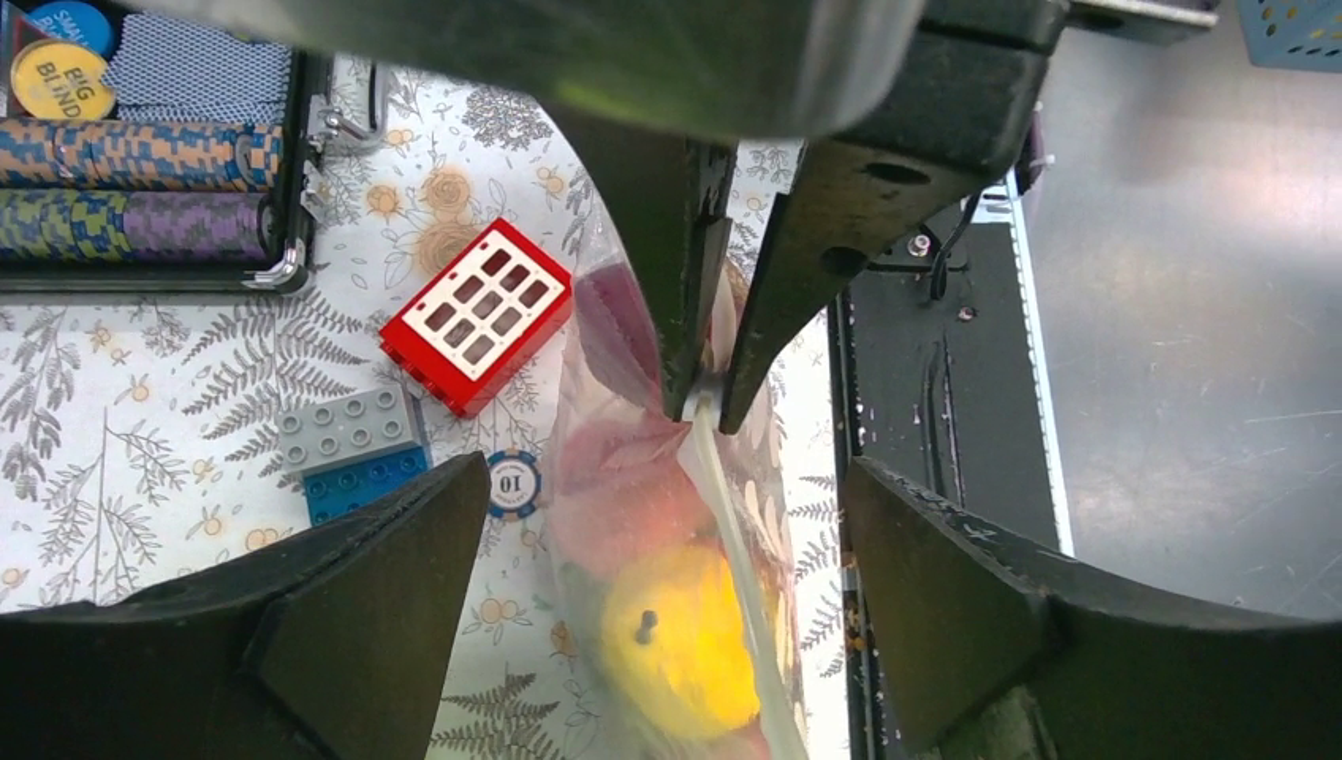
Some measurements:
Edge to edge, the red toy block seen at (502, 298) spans 67 mm.
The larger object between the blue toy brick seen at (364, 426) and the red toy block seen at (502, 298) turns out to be the red toy block.
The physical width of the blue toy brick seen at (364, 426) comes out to 33 mm.
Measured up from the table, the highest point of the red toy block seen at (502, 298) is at 33 mm.
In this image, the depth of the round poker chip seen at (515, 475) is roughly 385 mm.
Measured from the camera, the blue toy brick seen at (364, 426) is 347 mm away.
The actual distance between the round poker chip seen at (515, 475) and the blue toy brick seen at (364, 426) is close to 84 mm.
